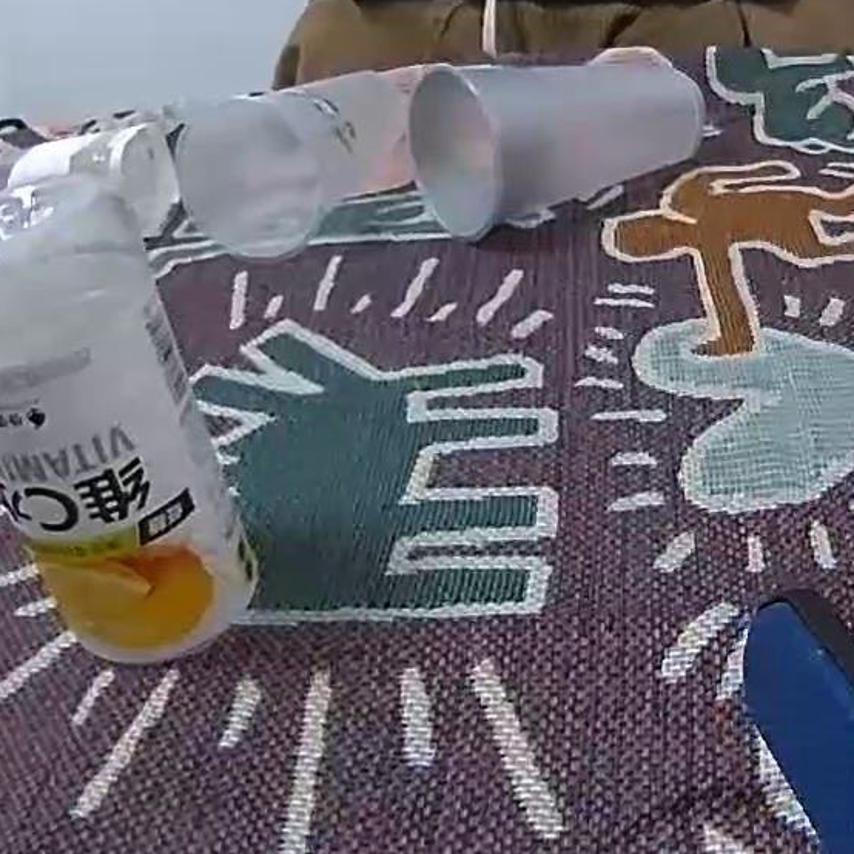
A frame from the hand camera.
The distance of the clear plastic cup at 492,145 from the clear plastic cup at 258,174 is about 12.7 centimeters.
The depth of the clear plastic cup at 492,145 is 42.6 centimeters.
